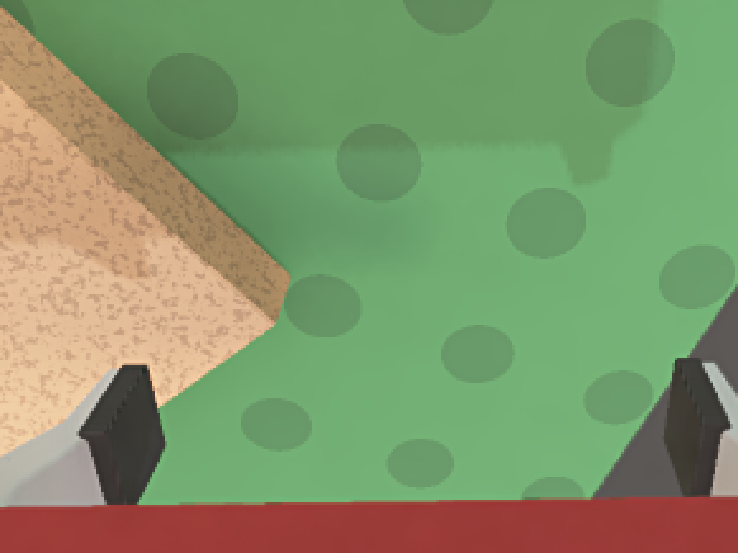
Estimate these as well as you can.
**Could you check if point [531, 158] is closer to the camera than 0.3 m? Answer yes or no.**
yes

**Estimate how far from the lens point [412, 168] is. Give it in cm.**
around 20.2 cm

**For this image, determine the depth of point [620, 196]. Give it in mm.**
around 201 mm

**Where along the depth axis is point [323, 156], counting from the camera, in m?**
around 0.202 m

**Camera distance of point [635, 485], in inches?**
around 43.2 in

